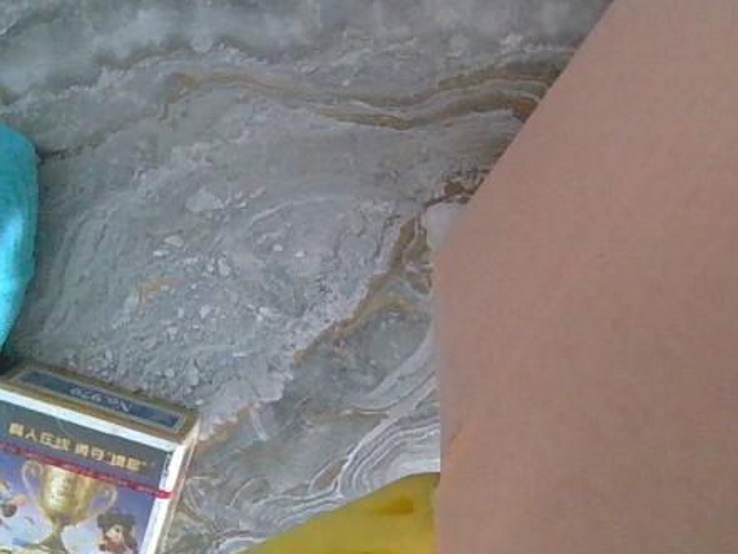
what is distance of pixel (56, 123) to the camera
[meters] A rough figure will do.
0.20 m.

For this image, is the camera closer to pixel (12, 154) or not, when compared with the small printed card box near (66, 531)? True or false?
True.

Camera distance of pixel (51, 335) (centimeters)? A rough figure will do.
22 cm.

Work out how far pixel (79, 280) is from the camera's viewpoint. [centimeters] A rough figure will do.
21 cm.

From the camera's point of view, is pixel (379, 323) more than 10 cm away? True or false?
True.

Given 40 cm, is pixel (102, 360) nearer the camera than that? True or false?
True.

